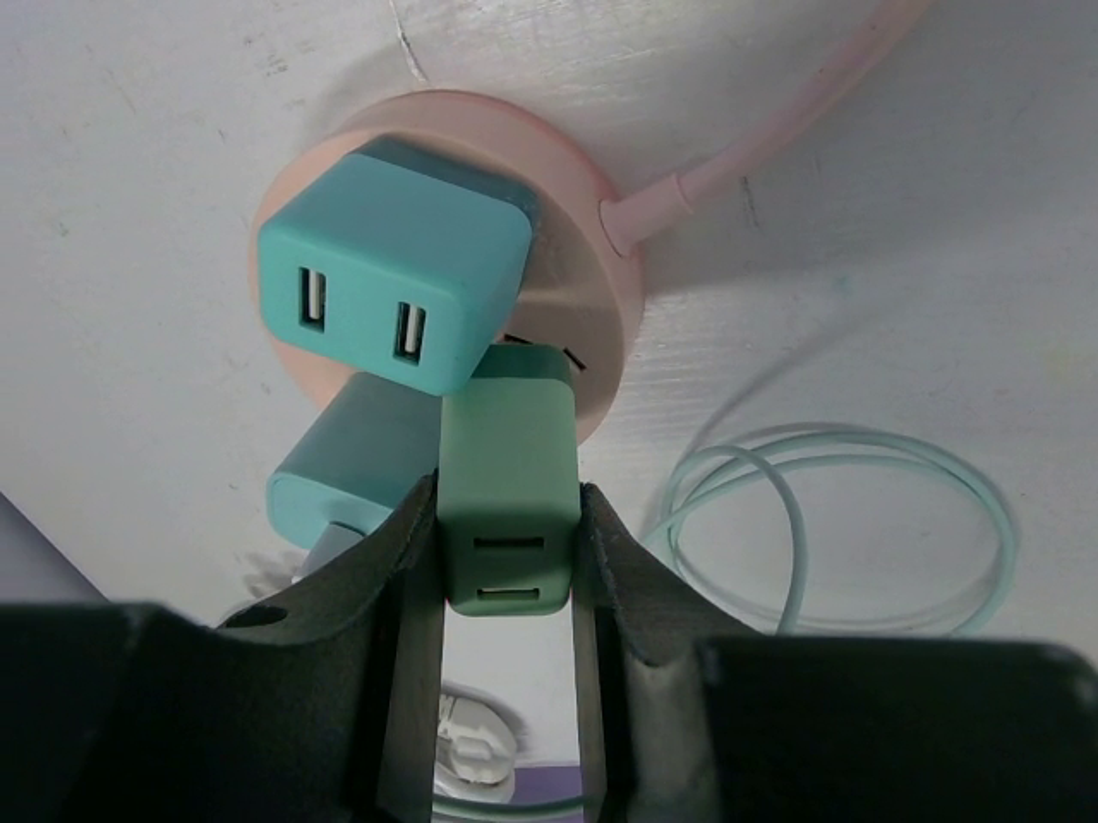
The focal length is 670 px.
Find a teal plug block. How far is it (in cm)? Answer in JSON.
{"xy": [395, 261], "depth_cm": 11.0}
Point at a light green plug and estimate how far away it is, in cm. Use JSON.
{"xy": [508, 463], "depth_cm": 12.3}
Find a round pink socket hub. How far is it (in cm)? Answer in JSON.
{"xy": [580, 300], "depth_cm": 15.4}
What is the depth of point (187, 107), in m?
0.180
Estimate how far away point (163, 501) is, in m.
0.304
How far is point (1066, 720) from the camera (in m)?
0.031
